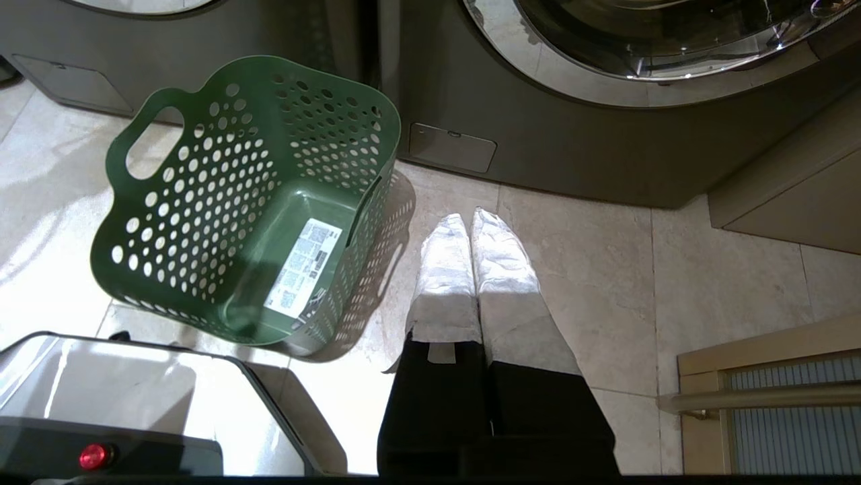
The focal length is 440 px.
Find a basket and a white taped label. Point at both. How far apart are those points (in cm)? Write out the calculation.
Basket: pixel (231, 244), depth ≈ 77.7 cm
White taped label: pixel (303, 267), depth ≈ 83.8 cm
Gap in the image plane ≈ 11.9 cm
Depth gap = 83.8 − 77.7 = 6.1 cm
Straight-line distance = √(gap in the image plane² + depth gap²) = √(11.9² + 6.1²) = 13.4 cm
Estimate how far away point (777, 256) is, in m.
0.907
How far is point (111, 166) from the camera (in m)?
0.498
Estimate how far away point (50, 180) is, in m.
0.882
